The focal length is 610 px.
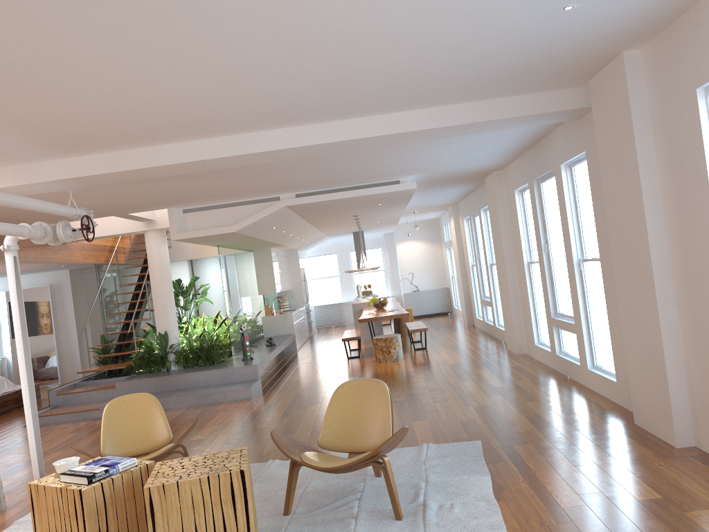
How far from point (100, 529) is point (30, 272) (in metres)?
10.3

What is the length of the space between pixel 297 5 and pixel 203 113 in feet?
5.84

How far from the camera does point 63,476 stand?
357cm

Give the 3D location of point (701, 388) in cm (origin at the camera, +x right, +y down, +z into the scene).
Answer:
(231, 81, 409)

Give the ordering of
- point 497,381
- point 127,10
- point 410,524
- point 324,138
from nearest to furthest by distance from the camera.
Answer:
point 127,10
point 410,524
point 324,138
point 497,381

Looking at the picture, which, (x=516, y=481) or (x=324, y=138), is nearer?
(x=516, y=481)

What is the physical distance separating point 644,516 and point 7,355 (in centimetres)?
1292

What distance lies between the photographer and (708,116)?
3.68m

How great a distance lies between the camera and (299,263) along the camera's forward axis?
15710mm

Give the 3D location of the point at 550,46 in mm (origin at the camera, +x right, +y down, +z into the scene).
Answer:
(1278, -1427, 3999)

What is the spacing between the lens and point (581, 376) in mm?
6556

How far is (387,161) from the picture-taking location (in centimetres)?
694

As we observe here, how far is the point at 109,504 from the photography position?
3.49 m

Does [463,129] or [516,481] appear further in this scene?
[463,129]

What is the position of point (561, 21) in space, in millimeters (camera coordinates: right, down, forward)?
(1203, -1421, 3575)

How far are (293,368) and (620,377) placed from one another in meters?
6.24

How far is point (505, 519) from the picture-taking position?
11.5ft

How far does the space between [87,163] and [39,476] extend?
287 centimetres

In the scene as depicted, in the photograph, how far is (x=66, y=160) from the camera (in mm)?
5264

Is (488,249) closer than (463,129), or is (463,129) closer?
(463,129)

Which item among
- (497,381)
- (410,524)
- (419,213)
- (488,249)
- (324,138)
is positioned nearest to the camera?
(410,524)

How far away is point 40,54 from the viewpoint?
121 inches

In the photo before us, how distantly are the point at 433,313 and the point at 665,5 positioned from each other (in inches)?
551
